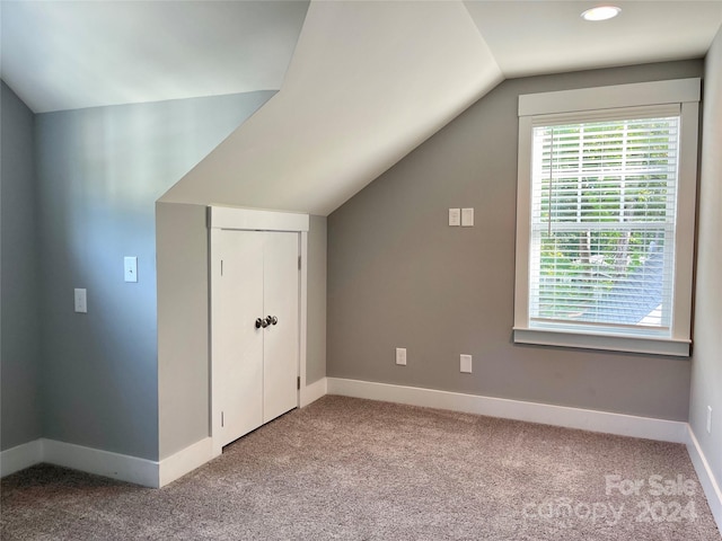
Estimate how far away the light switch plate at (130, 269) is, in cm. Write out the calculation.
Edge pixels: (130, 256), (130, 282)
Real size: about 12.7 cm
Size in the image = 282 - 256 = 26 px
Focal length: about 550 px
Distance = focal length * real size / size in the image = 550 * 12.7 / 26 = 268.7 cm
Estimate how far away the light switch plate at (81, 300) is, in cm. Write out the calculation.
Edge pixels: (80, 288), (81, 313)
Real size: about 12.8 cm
Size in the image = sqrt((81 - 80)^2 + (313 - 288)^2) = 25 px
Distance = focal length * real size / size in the image = 550 * 12.8 / 25 = 281.6 cm
